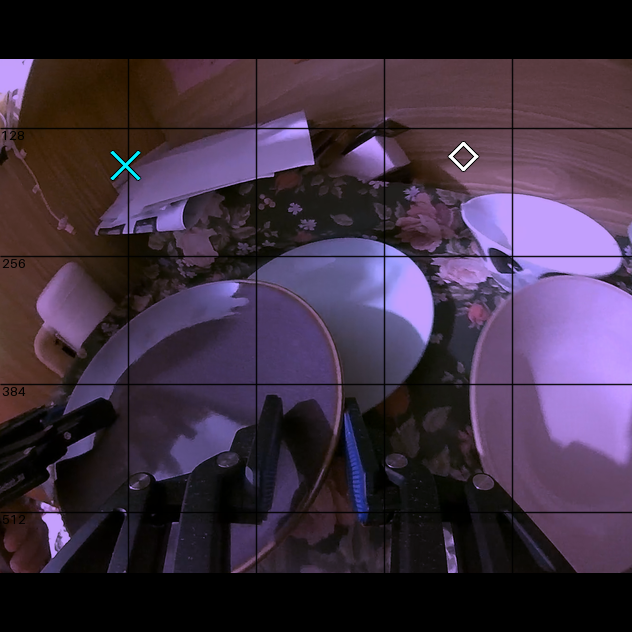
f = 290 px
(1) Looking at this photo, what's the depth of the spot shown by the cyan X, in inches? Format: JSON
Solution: {"answer_in": 12.6}
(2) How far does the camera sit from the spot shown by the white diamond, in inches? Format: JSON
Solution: {"answer_in": 9.3}
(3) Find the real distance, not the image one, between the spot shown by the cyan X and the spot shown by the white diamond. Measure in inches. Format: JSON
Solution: {"answer_in": 17.5}
